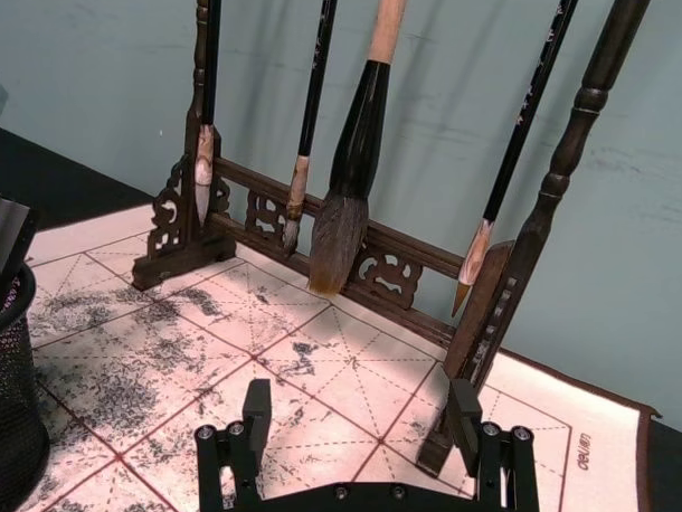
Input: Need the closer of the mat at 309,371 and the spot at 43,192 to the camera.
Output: the mat at 309,371
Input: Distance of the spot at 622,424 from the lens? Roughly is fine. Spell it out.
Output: thirty-one centimetres
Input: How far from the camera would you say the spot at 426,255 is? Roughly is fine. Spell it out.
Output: twenty-seven centimetres
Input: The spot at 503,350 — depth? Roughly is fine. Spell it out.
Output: thirty-six centimetres
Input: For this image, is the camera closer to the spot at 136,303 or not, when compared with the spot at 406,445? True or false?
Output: false
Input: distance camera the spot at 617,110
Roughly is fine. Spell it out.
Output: twenty-nine centimetres
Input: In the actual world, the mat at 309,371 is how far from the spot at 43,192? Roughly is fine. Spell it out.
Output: thirty-eight centimetres
